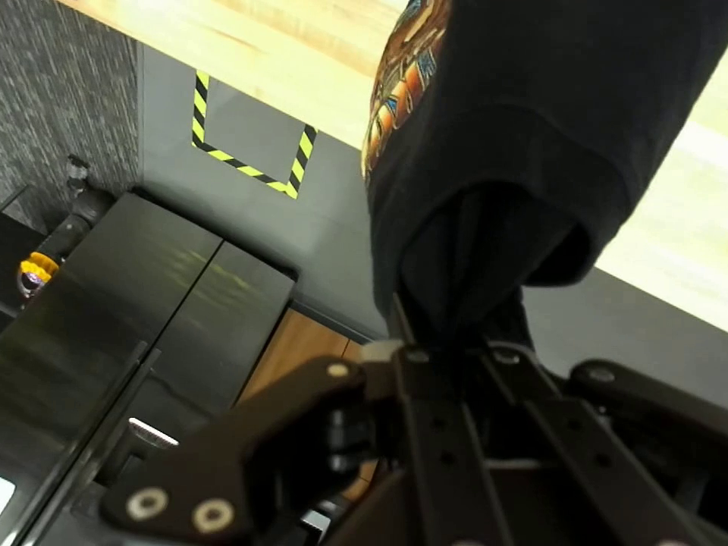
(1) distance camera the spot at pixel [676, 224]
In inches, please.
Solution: It's roughly 23 inches from the lens.
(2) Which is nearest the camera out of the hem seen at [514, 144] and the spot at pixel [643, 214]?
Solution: The hem seen at [514, 144] sits closer.
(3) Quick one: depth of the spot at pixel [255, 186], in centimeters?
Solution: Approximately 220 centimeters.
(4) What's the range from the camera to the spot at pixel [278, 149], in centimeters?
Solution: Its depth is about 200 centimeters.
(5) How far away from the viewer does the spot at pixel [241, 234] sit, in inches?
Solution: Close to 97 inches.
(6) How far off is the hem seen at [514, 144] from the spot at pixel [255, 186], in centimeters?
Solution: The distance is about 212 centimeters.
